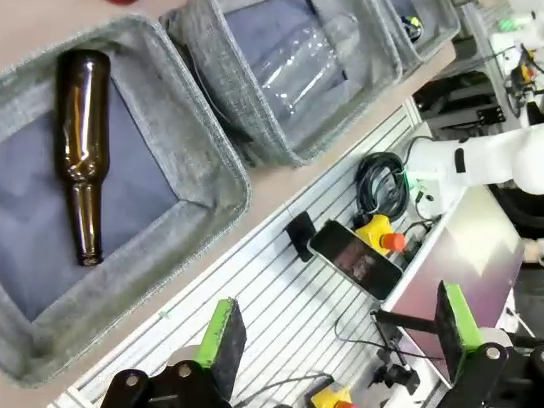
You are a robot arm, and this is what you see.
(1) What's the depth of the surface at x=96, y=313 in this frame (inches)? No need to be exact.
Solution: About 12 inches
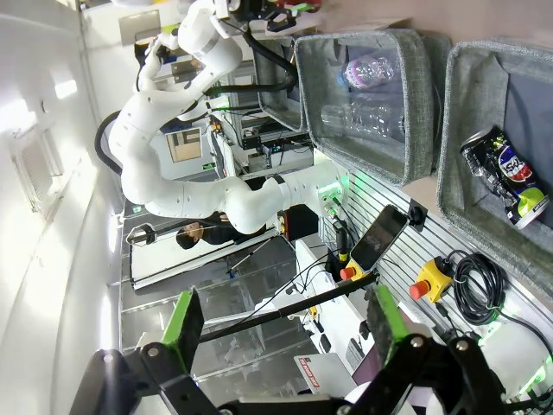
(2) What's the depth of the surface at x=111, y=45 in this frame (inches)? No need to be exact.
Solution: About 168 inches
